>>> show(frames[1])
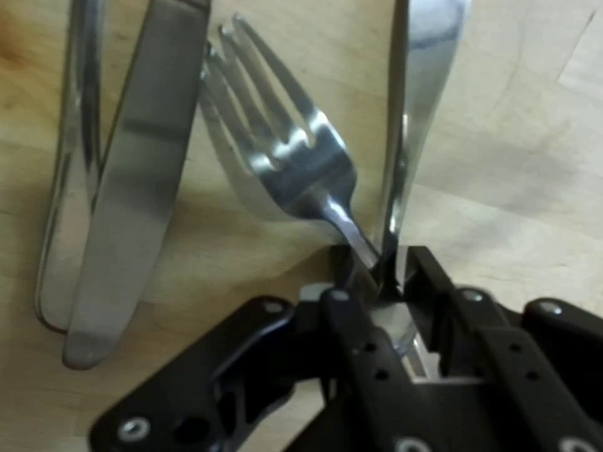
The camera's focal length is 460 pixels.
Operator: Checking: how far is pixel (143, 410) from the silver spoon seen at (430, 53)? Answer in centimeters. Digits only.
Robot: 12.5
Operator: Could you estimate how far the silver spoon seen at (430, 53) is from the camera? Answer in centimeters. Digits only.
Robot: 14.3
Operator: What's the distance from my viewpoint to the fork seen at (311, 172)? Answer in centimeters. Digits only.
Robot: 14.7
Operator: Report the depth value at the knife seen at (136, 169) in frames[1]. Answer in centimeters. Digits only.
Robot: 13.7
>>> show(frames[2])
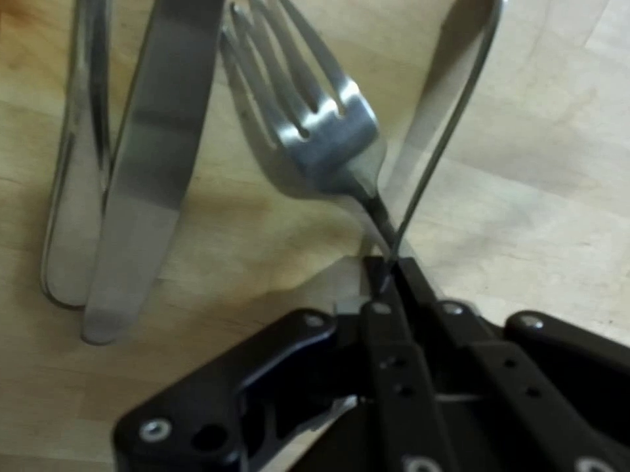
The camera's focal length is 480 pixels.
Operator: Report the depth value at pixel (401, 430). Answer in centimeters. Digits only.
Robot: 7.7
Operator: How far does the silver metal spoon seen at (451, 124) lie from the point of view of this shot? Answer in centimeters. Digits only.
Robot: 16.0
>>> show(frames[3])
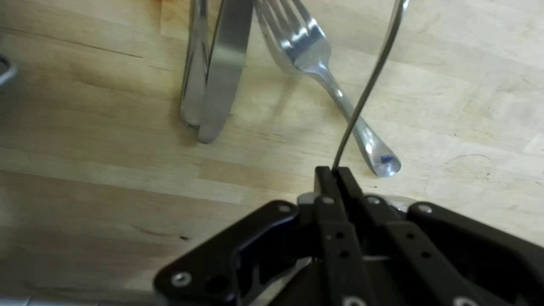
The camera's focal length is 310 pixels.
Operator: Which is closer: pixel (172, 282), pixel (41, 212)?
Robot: pixel (172, 282)
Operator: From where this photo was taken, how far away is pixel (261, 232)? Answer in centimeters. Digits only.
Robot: 10.5
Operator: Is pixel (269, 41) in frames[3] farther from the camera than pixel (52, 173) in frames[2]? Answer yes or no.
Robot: Yes
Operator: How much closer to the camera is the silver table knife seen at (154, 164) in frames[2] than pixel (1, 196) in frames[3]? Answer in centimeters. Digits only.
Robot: 12.7
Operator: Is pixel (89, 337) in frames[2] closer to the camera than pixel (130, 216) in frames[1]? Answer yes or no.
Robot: No
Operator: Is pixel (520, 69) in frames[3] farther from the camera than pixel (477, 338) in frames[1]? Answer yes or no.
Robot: Yes
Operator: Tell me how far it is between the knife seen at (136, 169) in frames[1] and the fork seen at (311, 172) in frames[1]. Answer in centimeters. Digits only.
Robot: 5.3
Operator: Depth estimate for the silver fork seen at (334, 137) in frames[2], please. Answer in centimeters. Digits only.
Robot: 14.4
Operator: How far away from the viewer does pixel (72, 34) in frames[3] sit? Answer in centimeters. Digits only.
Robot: 19.9
